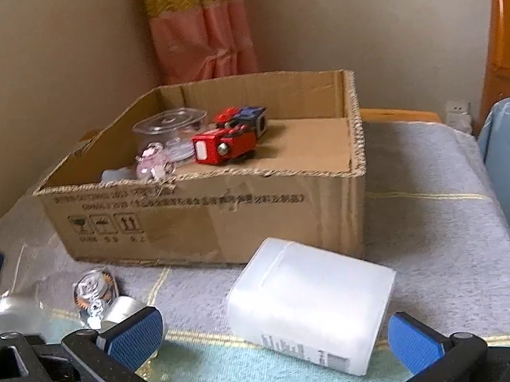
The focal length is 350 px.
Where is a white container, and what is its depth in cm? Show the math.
Position in the image: (302, 302)
Opposite edges: (235, 282), (379, 324)
Apparent size = √((379 − 235)² + (324 − 282)²) = 150 px
True size ≈ 8.2 cm
Distance = focal length × true size / apparent size = 350 × 8.2 / 150 = 19.1 cm
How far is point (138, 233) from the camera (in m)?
0.248
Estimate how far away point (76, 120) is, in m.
0.576
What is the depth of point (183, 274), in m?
0.264
